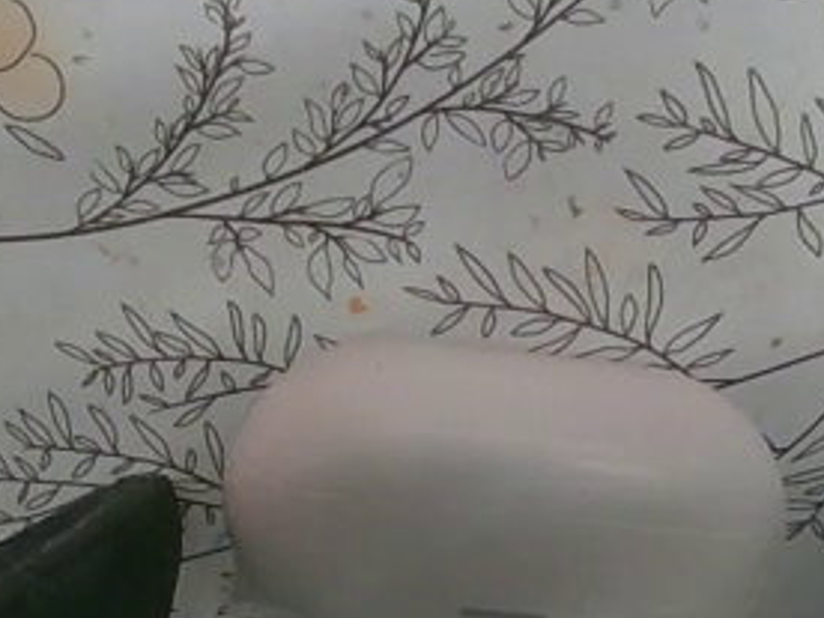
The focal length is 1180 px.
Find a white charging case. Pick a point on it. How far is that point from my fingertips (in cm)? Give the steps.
Where the fingertips would meet: pixel (518, 514), depth ≈ 14.9 cm
White charging case: pixel (497, 509), depth ≈ 13.0 cm
Ahead = object depth - fingertip depth = 13.0 - 14.9 = -1.9 cm
Right of the fingertips ≈ -0.2 cm
Down from the fingertips ≈ -0.3 cm
Total distance = √(ahead² + right² + down²) = √((-1.9)² + (-0.2)² + (-0.3)²) = 1.9 cm
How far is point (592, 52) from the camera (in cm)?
14.1
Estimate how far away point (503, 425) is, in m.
0.131
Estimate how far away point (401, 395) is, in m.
0.132
